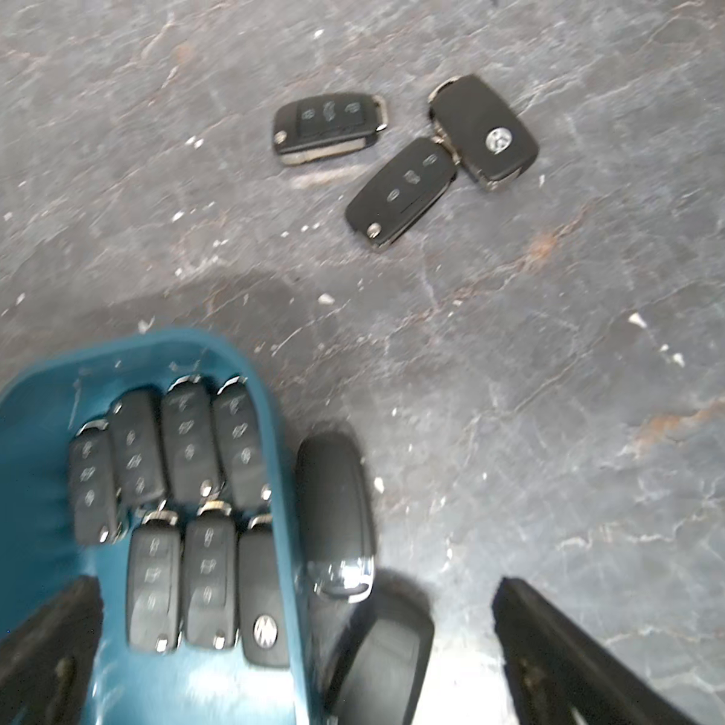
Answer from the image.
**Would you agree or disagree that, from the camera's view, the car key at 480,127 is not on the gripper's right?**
disagree

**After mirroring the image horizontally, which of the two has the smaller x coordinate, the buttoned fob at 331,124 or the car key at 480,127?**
the car key

